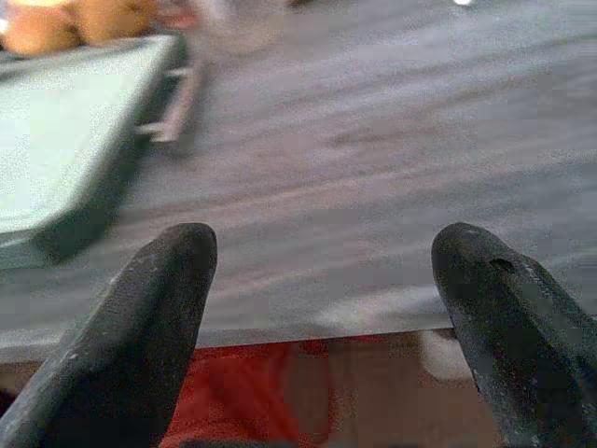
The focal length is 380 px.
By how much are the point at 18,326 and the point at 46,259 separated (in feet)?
0.10

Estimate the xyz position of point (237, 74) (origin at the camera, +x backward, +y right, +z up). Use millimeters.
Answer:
(-313, -53, 122)

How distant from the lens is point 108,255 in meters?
0.19

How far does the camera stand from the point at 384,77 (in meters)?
0.26

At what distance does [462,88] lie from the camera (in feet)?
0.78

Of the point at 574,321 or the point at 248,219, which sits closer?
the point at 574,321

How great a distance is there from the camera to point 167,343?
6.8cm

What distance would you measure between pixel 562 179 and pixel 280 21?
0.29 m

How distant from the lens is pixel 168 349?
0.226 ft

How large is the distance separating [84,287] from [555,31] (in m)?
0.34

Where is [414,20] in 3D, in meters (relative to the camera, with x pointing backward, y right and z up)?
(-0.328, 0.098, 0.175)

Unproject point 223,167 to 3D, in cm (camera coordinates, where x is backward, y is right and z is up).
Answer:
(-22.2, -4.6, 3.2)

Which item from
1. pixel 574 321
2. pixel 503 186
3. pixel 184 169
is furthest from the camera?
pixel 184 169

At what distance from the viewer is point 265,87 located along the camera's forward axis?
28.7 centimetres

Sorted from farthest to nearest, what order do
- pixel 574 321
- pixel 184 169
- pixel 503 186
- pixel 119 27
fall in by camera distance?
pixel 119 27, pixel 184 169, pixel 503 186, pixel 574 321

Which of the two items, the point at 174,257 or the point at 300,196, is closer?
the point at 174,257

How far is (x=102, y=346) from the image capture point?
0.183 ft

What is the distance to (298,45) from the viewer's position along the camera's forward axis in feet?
1.09

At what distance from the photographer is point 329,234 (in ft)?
0.56

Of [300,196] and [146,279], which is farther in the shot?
[300,196]

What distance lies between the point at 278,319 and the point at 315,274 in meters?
0.02

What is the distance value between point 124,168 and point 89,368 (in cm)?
19.6

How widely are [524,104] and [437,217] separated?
4.10 inches
